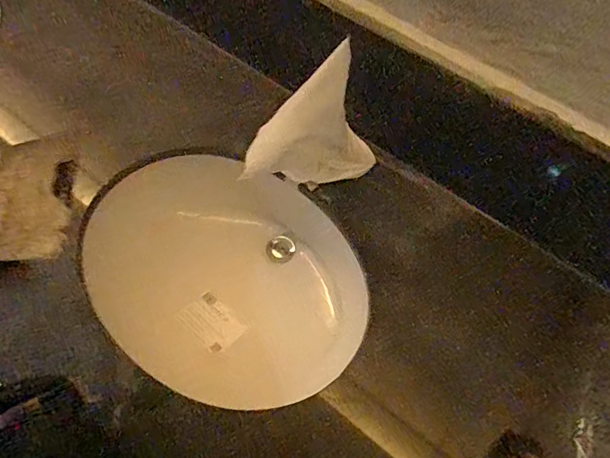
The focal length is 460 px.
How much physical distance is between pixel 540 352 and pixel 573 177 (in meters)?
0.221

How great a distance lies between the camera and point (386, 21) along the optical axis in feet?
1.782

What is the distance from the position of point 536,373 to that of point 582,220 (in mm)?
197

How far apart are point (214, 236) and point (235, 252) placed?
0.046 metres

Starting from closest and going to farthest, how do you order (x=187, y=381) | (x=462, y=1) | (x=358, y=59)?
(x=462, y=1) < (x=358, y=59) < (x=187, y=381)

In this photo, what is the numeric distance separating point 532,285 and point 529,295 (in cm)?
1.2

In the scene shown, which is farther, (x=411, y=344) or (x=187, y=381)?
(x=187, y=381)

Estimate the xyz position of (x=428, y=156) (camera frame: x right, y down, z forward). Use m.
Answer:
(0.166, -0.097, 0.608)

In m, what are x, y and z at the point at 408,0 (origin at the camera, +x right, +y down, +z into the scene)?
(0.117, -0.258, 0.515)

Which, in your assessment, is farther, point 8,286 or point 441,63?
point 441,63

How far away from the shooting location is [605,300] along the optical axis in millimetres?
555

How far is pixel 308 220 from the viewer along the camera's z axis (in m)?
0.860

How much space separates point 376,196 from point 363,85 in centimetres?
15.4

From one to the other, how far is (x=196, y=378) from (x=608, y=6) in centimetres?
69.9

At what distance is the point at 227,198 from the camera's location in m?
0.825

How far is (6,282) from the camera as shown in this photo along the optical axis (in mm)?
306

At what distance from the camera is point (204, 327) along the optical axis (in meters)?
0.760

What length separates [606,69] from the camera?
18.38 inches

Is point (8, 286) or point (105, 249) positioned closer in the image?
point (8, 286)

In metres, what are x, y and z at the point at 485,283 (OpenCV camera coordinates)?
(0.228, 0.069, 0.574)

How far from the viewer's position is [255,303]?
0.795m

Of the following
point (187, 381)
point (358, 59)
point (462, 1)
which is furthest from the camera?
point (187, 381)

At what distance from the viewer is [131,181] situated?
2.413 ft
